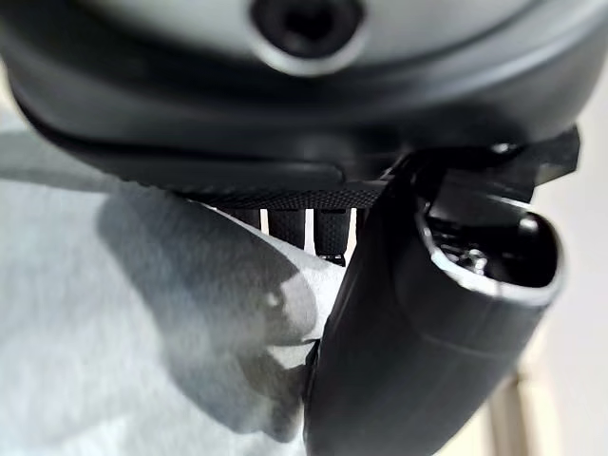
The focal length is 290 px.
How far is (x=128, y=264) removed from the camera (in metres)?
0.073

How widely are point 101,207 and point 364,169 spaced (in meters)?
0.066

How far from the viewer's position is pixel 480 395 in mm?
67

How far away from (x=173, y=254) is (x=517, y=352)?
8.6cm

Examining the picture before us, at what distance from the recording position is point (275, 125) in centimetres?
5.2

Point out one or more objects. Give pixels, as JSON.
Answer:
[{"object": "grey cloth", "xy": [123, 332]}]

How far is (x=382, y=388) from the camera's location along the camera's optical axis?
0.069 meters

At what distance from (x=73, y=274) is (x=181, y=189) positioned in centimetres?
3.0

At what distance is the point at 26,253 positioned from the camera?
0.195ft

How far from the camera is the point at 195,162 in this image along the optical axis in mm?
60

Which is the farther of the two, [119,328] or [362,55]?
[119,328]

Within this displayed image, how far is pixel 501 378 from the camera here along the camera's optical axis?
64 millimetres

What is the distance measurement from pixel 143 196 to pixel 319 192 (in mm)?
48

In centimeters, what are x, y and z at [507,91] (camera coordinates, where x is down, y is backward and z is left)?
(-2.4, -4.8, -3.1)

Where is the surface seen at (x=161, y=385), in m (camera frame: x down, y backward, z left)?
(0.035, -0.069, 0.037)

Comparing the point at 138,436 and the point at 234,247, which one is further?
the point at 234,247

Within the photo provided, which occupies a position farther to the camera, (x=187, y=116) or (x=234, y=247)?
(x=234, y=247)

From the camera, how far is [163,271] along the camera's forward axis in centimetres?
7.7
